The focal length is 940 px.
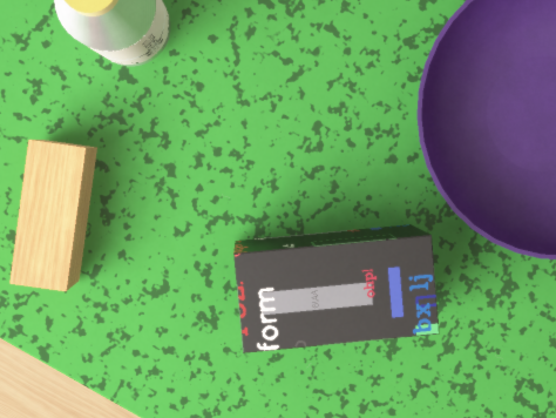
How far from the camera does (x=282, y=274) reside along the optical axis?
584mm

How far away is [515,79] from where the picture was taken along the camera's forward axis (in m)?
0.654

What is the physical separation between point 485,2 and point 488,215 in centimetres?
14.2

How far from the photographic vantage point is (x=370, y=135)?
65.7 centimetres

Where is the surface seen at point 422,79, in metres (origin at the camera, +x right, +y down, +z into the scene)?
(0.094, -0.084, 0.608)

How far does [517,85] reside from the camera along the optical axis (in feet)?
2.146

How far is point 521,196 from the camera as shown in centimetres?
65.5

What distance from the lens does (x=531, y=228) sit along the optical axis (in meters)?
0.641

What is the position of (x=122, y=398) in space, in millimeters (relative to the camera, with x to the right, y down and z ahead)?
(-110, 134, 664)

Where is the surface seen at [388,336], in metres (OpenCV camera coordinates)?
(0.069, 0.080, 0.588)

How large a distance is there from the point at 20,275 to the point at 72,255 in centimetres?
3.5

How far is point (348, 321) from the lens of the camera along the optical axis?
587mm

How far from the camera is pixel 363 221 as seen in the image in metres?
0.661

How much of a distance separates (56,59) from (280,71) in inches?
6.08

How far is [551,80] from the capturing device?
0.655 m
